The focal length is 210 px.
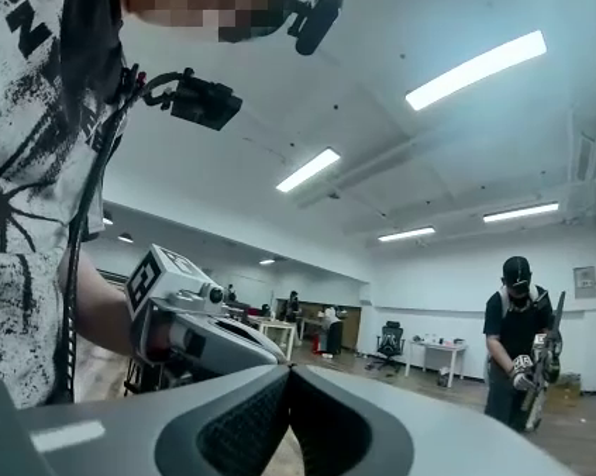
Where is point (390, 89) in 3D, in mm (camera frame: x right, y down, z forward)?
(1161, -1893, 2306)

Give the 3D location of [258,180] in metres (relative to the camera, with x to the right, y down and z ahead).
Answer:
(-0.856, -1.258, 4.565)

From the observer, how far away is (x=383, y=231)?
566.7 centimetres

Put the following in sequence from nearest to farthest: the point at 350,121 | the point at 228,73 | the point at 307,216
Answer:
the point at 228,73
the point at 350,121
the point at 307,216

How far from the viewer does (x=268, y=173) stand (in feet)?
14.068

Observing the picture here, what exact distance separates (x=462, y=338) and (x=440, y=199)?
3.222 meters

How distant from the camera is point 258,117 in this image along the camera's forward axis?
3069 millimetres

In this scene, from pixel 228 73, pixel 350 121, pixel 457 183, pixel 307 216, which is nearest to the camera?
pixel 228 73

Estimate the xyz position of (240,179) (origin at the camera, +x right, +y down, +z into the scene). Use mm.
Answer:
(-1263, -1304, 4554)

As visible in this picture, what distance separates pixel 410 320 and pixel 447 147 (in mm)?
4359

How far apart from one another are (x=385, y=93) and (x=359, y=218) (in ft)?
10.832

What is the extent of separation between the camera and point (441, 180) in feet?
11.353

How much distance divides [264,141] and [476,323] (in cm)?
580.6

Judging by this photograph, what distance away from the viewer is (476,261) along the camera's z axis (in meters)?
4.111

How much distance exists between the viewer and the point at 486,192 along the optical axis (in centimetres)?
329.2

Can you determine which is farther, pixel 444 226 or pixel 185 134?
pixel 444 226

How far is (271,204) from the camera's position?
5.226m

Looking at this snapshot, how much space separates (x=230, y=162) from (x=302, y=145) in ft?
5.005

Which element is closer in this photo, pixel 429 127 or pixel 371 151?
pixel 429 127

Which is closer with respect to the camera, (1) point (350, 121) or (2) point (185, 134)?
(1) point (350, 121)

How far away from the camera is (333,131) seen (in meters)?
3.127

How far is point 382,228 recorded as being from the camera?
5.559 metres

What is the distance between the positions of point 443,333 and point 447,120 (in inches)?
181.16
